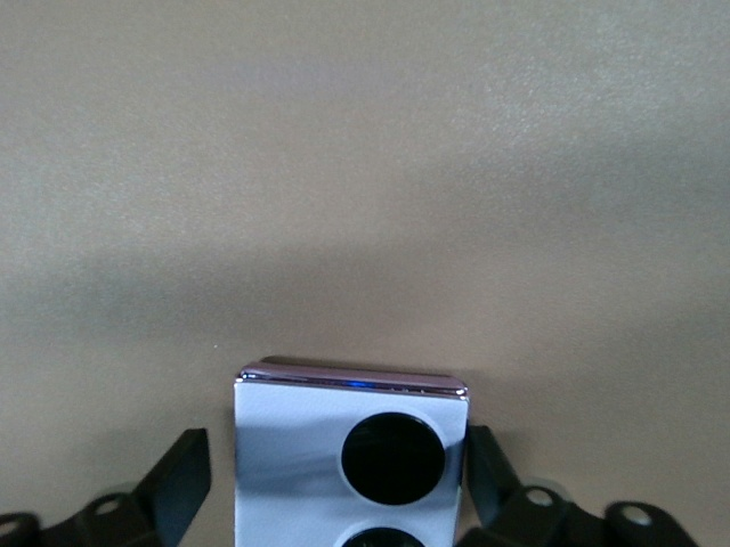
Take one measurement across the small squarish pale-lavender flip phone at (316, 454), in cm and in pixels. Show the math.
True span: about 7.0 cm
Endpoints: (236, 454), (462, 454)
Span in the image = 462 - 236 = 226 px
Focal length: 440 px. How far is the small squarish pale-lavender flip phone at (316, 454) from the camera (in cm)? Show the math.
Distance = focal length * true span / span in the image = 440 * 7.0 / 226 = 13.6 cm
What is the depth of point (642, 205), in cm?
13.5
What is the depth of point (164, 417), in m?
0.156
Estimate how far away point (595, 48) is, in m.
0.129
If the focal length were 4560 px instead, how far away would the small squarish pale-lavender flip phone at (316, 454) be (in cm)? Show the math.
Distance = focal length * true span / span in the image = 4560 * 7.0 / 226 = 141.2 cm
